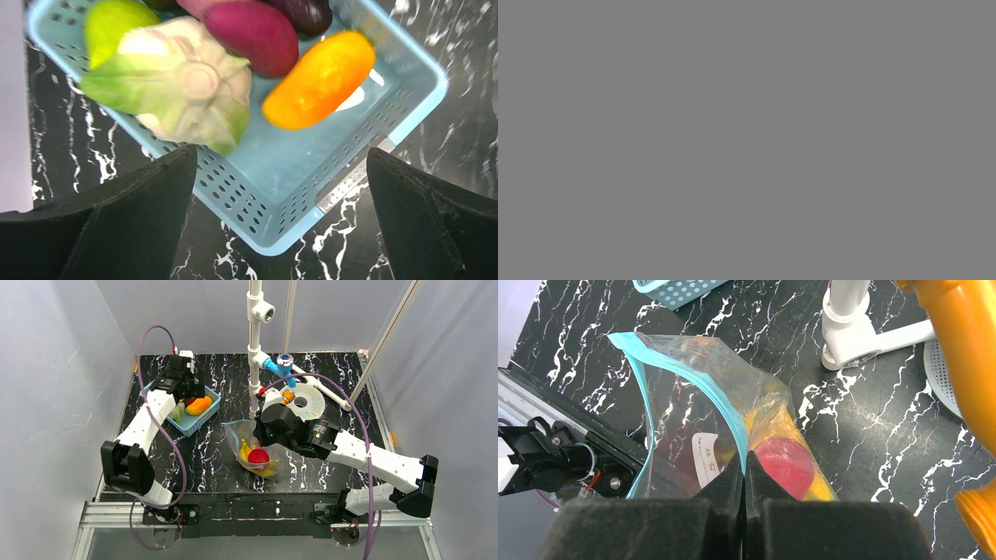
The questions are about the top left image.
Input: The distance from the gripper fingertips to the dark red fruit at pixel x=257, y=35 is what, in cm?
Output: Roughly 11.7 cm.
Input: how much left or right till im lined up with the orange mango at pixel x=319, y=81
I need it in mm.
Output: 31 mm right, more or less.
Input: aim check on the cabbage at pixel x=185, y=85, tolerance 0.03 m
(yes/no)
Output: No
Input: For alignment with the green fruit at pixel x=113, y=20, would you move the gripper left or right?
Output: Left, judging by the image.
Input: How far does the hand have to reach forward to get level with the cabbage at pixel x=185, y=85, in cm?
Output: 8.8 cm forward.
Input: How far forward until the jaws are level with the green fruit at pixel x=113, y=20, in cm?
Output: The green fruit at pixel x=113, y=20: 14.8 cm.
